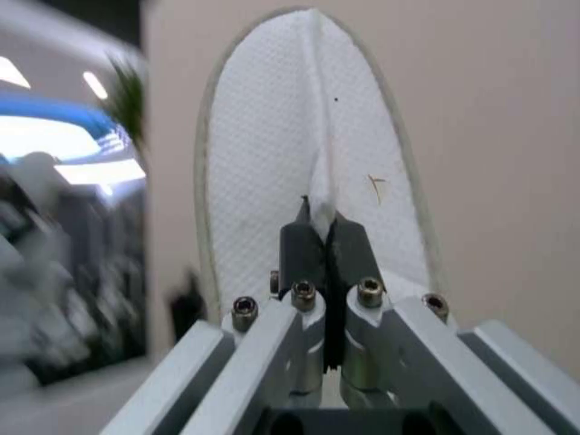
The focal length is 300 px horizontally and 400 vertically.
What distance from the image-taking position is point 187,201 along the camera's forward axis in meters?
1.642

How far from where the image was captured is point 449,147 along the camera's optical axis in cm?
80.0

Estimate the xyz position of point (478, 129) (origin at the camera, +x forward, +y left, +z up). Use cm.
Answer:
(75.6, -48.1, 17.2)

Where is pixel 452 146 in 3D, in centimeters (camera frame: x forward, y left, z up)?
(79.6, -43.5, 14.6)

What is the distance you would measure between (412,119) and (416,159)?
0.293 feet

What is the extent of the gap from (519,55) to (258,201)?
832 millimetres

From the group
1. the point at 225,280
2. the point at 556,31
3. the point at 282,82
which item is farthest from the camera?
the point at 556,31

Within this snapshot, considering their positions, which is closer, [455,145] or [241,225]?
[241,225]

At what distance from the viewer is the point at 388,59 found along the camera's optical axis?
35.55 inches

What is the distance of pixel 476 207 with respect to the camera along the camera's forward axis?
2.495ft

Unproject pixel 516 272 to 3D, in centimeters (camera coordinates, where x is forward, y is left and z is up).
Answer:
(71.1, -54.5, -9.9)

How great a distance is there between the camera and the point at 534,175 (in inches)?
27.07

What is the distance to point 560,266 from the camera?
2.170 ft

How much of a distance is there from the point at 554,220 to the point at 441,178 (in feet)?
0.814

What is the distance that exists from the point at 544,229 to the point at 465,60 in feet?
1.205

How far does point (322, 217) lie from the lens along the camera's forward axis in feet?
0.411

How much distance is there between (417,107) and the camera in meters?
0.851

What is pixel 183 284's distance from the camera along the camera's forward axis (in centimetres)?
169.1

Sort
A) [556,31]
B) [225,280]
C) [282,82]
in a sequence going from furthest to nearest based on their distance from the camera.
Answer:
[556,31] > [282,82] > [225,280]

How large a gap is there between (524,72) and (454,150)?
0.193 metres

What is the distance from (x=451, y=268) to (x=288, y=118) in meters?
0.781

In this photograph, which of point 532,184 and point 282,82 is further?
point 532,184

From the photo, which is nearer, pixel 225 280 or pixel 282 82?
pixel 225 280
